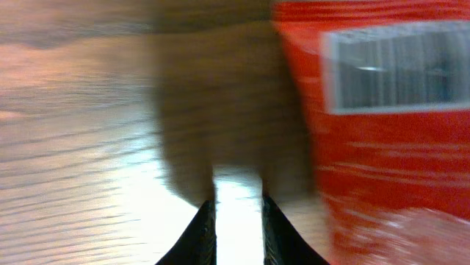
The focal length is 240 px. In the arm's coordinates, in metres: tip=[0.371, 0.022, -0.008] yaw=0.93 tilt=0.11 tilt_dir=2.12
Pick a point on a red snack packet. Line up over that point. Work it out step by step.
Red snack packet: pixel (377, 52)
Spot straight below the gripper: (232, 213)
Gap right in the picture ≈ 0.045 m
Gap up in the picture ≈ 0.063 m
Picture right, in the arm's axes = (cos(yaw), sin(yaw)) = (cos(0.93), sin(0.93)) = (0.598, 0.802)
Picture up, in the arm's axes = (-sin(yaw), cos(yaw)) = (-0.802, 0.598)
Move = gap right * picture right + gap up * picture up = 0.045 * (0.598, 0.802) + 0.063 * (-0.802, 0.598) = (-0.024, 0.074) m
Target = tip + move = (0.371, 0.022) + (-0.024, 0.074) = (0.347, 0.096) m
Length of the move = sqrt((-0.024)^2 + 0.074^2) = 0.078 m
Already lined up (within 0.02 m)? 0.078 >= 0.02, so no
